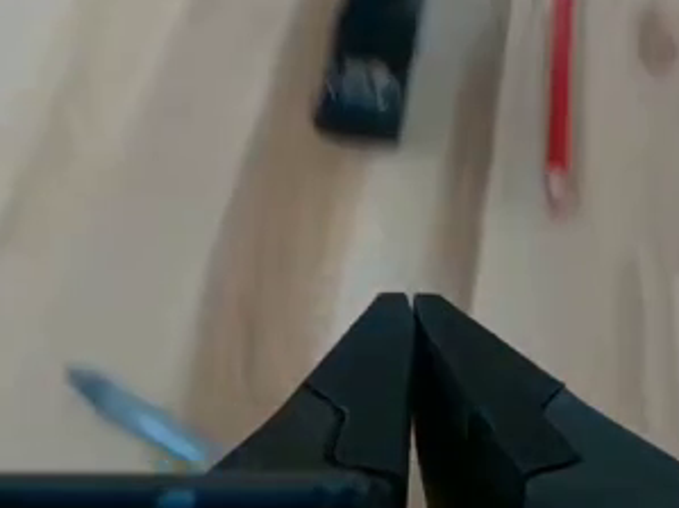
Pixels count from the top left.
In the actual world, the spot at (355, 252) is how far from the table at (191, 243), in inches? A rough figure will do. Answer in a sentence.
As the crow flies, the spot at (355, 252) to the table at (191, 243) is 2 in.
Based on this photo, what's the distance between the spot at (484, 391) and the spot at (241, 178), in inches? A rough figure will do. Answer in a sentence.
Between the spot at (484, 391) and the spot at (241, 178), the distance is 8 in.
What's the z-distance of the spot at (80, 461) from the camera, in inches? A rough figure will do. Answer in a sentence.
Measured from the camera, the spot at (80, 461) is 8 in away.
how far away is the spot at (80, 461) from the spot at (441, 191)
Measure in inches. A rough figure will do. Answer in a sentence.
The distance from the spot at (441, 191) to the spot at (80, 461) is 6 in.
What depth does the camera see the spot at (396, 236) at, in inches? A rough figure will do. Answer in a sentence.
From the viewpoint of this photo, the spot at (396, 236) is 10 in away.
